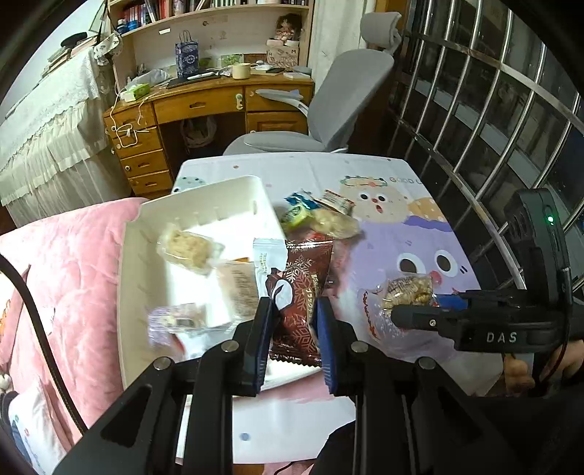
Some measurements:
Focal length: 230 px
> Pixel <475, 251> and the brown packet at <301, 292>: which of them is farther from the lens? Answer in JSON.
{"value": "pixel <475, 251>"}
> Pixel <260, 125> and pixel <343, 278>: which of them is farther from the lens? Answer in JSON.
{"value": "pixel <260, 125>"}
> Pixel <227, 208> and pixel <262, 61>: which of them is farther from the lens? Answer in JSON.
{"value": "pixel <262, 61>"}
> Pixel <319, 270> and pixel <126, 277>: which of them is farther from the lens? Answer in JSON.
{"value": "pixel <126, 277>"}
> Could you tell me how far apart pixel <343, 278> and the brown packet at <301, 292> really are? Measure in m. No need to be exact. Answer in JSON.
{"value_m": 0.26}
> Pixel <262, 61> and pixel <260, 125>: distance? Measure in m. No need to be exact. Answer in JSON.
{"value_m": 0.58}
